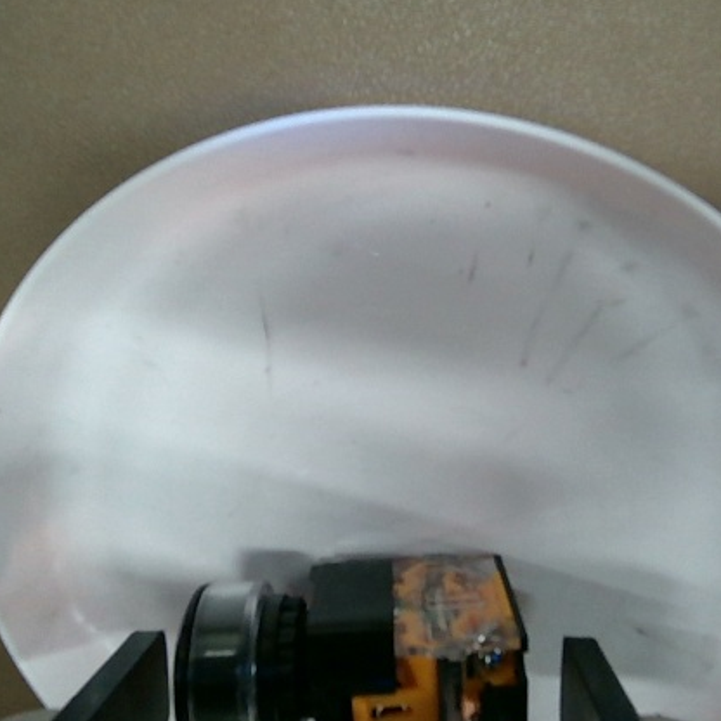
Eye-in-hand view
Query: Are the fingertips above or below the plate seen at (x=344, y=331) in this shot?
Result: below
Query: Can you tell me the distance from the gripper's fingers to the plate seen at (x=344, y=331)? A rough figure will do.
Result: around 3 in
